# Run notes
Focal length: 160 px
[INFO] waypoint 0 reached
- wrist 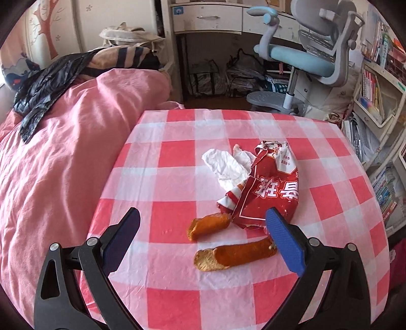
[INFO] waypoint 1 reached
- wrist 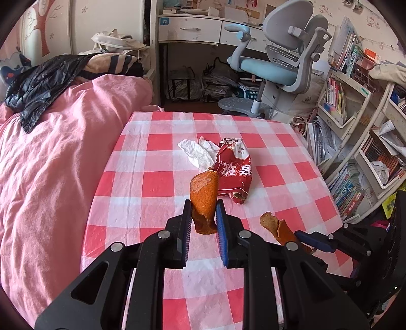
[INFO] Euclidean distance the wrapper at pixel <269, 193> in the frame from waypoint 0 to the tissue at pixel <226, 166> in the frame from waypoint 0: 68 millimeters
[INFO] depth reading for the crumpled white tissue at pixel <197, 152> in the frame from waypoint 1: 312 millimeters
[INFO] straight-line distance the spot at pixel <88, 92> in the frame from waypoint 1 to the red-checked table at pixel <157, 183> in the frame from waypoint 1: 401 millimeters
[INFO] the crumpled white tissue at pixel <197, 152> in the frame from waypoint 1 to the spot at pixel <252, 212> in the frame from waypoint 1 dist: 155 millimeters
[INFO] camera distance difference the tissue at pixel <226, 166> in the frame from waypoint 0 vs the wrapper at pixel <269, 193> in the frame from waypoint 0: 32 millimeters
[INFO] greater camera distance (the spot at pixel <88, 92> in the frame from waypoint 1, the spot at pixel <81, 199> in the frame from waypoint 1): The spot at pixel <88, 92> in the frame from waypoint 1
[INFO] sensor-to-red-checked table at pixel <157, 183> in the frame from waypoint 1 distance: 268 millimeters
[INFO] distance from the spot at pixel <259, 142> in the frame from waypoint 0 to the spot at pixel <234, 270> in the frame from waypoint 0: 204 millimeters
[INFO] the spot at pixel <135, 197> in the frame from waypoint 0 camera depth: 194 millimeters
